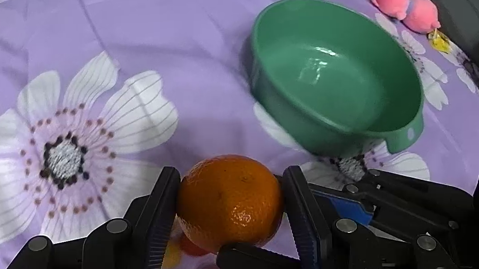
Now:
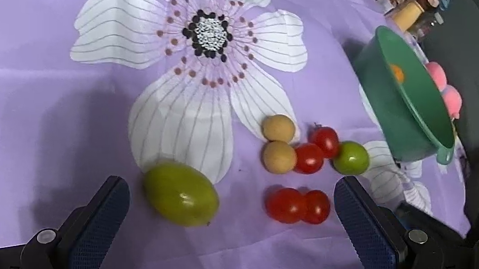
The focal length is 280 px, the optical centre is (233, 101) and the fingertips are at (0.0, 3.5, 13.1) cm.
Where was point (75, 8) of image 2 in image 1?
out of view
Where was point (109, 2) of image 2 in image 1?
out of view
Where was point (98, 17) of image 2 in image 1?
out of view
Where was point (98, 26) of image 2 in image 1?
out of view
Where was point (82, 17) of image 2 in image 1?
out of view
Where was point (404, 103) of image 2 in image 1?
[307, 114]
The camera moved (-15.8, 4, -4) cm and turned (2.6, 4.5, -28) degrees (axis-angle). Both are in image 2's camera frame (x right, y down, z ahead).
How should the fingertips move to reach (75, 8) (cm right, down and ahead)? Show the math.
In image 1: out of view, so can't triangulate
Depth by eye ~ 18.1 cm
Right of the camera ~ -12.1 cm
Down from the camera ~ -7.1 cm
Offset = (right, down, depth) - fingertips = (-12.1, -7.1, 18.1) - (0.0, 3.5, 13.1) = (-12.1, -10.6, 5.0) cm
Between the fingers? no
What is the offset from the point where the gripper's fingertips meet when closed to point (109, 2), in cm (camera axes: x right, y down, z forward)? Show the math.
In image 1: out of view, so can't triangulate
Depth by eye ~ 18.6 cm
Right of the camera ~ -9.3 cm
Down from the camera ~ -7.4 cm
Offset = (right, down, depth) - fingertips = (-9.3, -7.4, 18.6) - (0.0, 3.5, 13.1) = (-9.3, -10.9, 5.5) cm
Between the fingers? no
